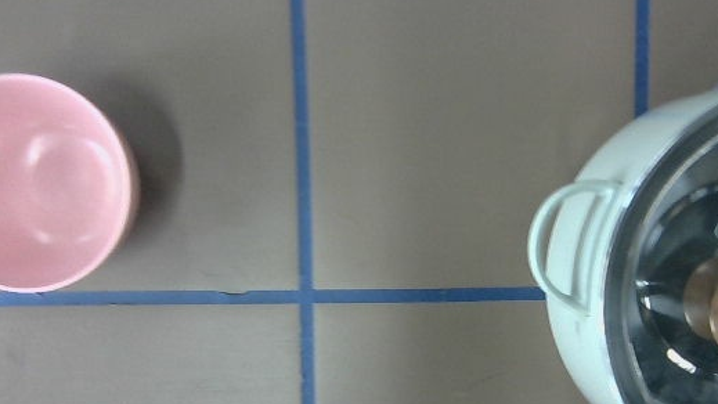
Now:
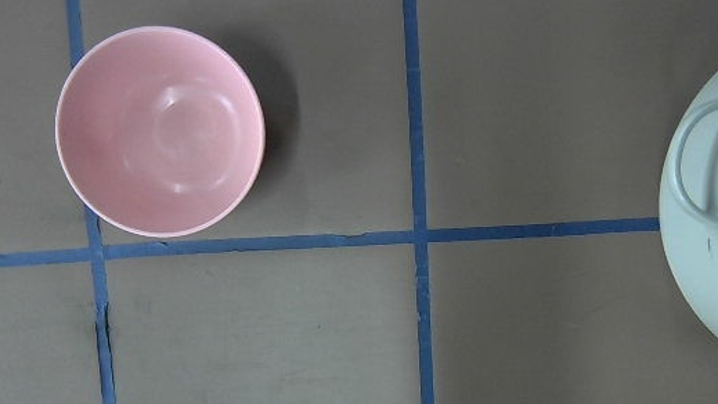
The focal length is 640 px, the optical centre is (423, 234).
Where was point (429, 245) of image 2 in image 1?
[315, 306]
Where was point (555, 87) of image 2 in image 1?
[448, 149]
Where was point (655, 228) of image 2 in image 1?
[543, 298]
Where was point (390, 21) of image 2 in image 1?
[280, 75]
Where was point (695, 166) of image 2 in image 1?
[564, 246]
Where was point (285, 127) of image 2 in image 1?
[168, 179]
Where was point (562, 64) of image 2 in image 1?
[455, 125]
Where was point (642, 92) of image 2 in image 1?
[537, 156]
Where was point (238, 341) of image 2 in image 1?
[113, 397]
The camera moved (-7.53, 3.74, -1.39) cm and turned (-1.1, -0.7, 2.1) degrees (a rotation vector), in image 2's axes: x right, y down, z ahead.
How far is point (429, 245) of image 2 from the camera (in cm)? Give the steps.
In image 1: (315, 306)
Lens distortion: small
With the camera's turn undone = (315, 306) rotated by (1.1, 0.7, -2.1) degrees = (326, 297)
Shift in x = 326 - 429 = -103 px
Pixels from centre = 326 - 423 = -97 px
Depth = (focal length × move right - pixels from centre × move ahead) / shift = (640 × (-7.53) - (-97) × (-1.39)) / (-103) = (-4819.2 - 134.83) / (-103) = -4954.03 / (-103) = 48.1 cm
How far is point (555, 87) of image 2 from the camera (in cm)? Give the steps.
In image 1: (448, 149)
Lens distortion: small
With the camera's turn undone = (448, 149) rotated by (1.1, 0.7, -2.1) degrees = (453, 135)
Shift in x = 453 - 555 = -102 px
Pixels from centre = 453 - 423 = 30 px
Depth = (focal length × move right - pixels from centre × move ahead) / shift = (640 × (-7.53) - 30 × (-1.39)) / (-102) = (-4819.2 - (-41.7)) / (-102) = -4777.5 / (-102) = 46.8 cm
